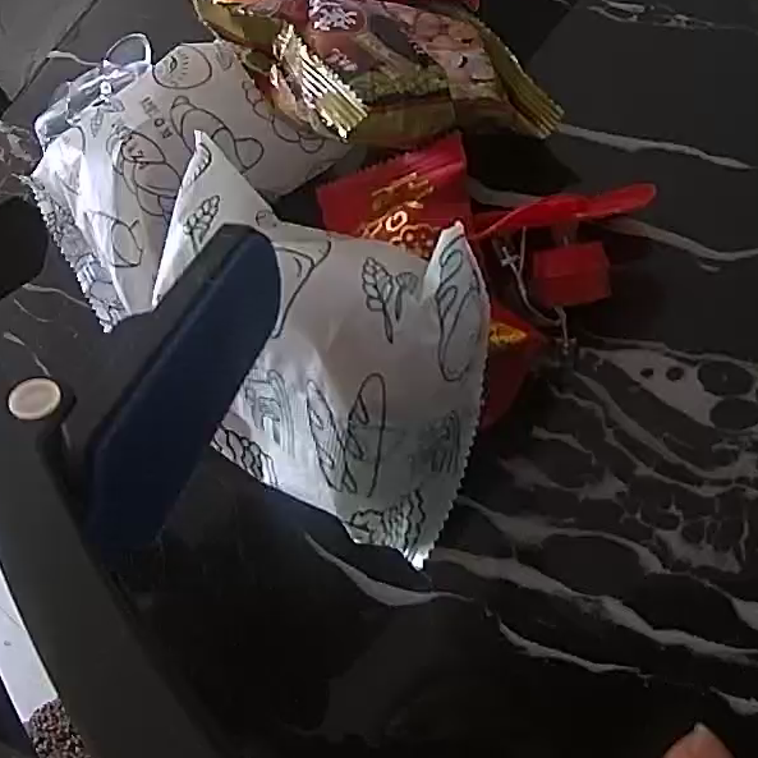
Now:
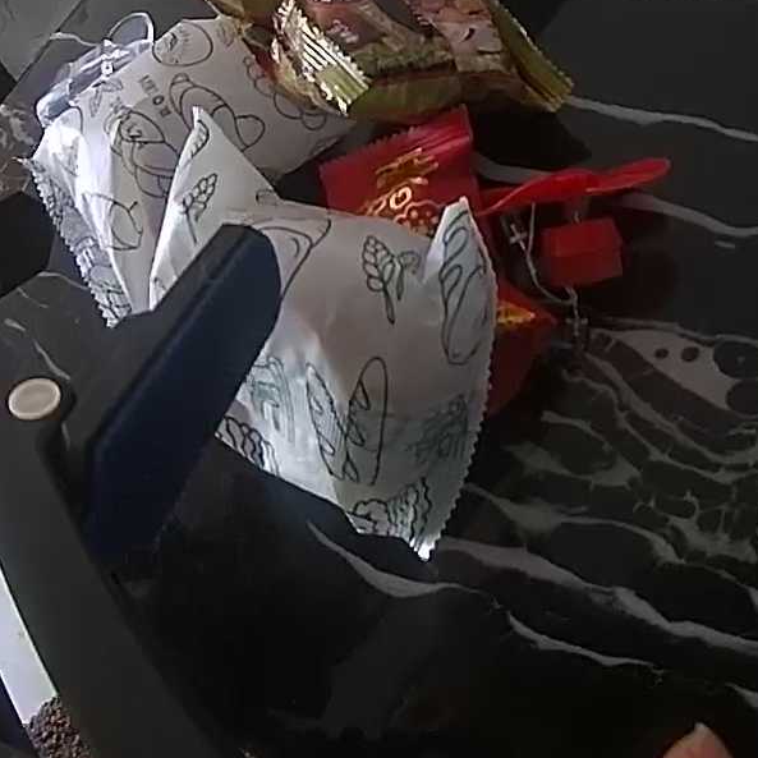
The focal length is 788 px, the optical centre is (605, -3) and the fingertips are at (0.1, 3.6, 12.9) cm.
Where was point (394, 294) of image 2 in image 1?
[393, 314]
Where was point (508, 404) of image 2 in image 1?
[499, 420]
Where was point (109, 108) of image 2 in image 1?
[111, 128]
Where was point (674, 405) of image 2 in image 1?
[659, 422]
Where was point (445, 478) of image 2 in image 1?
[438, 490]
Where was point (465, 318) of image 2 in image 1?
[460, 337]
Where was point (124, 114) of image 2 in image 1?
[126, 135]
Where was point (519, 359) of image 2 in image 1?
[511, 377]
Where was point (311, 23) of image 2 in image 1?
[310, 51]
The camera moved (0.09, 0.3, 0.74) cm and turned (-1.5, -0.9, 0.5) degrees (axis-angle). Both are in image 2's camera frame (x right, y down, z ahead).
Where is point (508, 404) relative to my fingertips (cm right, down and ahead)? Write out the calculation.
Match in image 1: (499, 420)
Lens distortion: too large to triangulate
Depth ~ 17.6 cm
Right of the camera ~ -2.4 cm
Down from the camera ~ 10.1 cm
From the fingertips = (right, down, depth) - fingertips = (-2.4, 10.1, 17.6) - (0.1, 3.6, 12.9) = (-2.5, 6.5, 4.7) cm
Between the fingers? no
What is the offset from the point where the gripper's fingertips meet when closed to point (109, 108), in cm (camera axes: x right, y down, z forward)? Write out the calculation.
Match in image 1: (111, 128)
Lens distortion: large, but it has little effect on this depth
Corrected for the turn = (111, 128) rotated by (1.5, 0.9, -0.5) degrees = (131, 110)
Disparity in x = 131 - 109 = 22 px
Pixels from centre = 131 - 605 = -474 px
Depth = (focal length * move right - pixels from centre * move ahead) / disparity = (788 * 0.09 - (-474) * 0.74) / 22 = (70.92 - (-350.76)) / 22 = 421.68 / 22 = 19.2 cm
Right of the camera ~ -14.2 cm
Down from the camera ~ 3.2 cm
From the fingertips = (right, down, depth) - fingertips = (-14.2, 3.2, 19.2) - (0.1, 3.6, 12.9) = (-14.3, -0.4, 6.3) cm
Between the fingers? no
